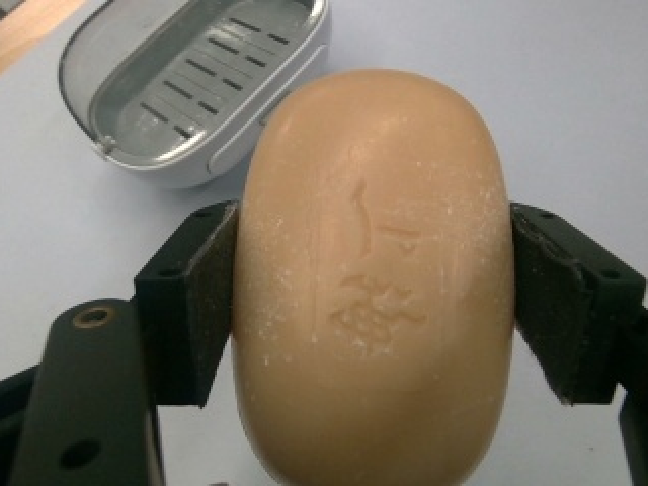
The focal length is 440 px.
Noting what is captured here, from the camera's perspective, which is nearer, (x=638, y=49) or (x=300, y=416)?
(x=300, y=416)

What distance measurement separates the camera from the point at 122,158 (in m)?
0.193

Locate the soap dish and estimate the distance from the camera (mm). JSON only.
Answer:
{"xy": [187, 84], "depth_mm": 224}

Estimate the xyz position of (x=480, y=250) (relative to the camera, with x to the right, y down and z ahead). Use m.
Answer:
(0.032, 0.001, 0.088)

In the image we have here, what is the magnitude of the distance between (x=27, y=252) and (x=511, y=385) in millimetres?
252

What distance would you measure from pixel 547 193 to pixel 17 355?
0.276m

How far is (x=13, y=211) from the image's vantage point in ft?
0.800

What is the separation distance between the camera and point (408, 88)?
98 millimetres

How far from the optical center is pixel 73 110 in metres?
0.196

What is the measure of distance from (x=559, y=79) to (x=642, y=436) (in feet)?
0.725

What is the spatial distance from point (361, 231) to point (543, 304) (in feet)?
0.128

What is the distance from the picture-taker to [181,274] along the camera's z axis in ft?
0.245

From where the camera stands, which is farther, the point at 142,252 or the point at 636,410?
the point at 142,252

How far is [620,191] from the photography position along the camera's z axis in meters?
0.214

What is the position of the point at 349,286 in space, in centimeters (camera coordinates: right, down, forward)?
(0.5, 0.8, 8.2)

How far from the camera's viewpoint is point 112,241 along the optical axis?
0.233 m

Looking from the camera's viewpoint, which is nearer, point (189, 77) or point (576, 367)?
point (576, 367)

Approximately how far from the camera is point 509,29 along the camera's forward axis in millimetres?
246
